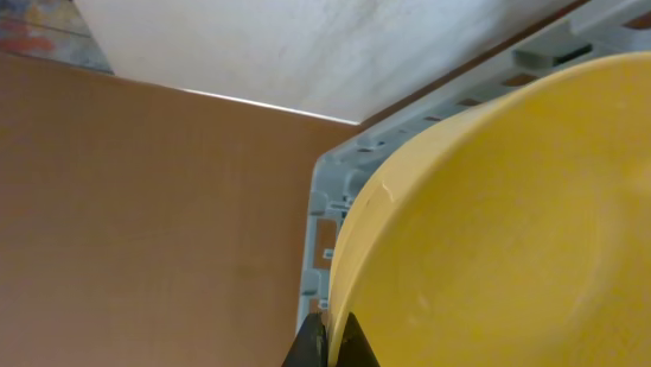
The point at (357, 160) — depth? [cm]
41.3 cm

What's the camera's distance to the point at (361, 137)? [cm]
35.3 cm

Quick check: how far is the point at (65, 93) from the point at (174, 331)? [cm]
34.1 cm

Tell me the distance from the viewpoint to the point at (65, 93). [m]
0.505 m

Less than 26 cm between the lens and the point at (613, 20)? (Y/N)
Y

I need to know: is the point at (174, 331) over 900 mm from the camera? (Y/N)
N

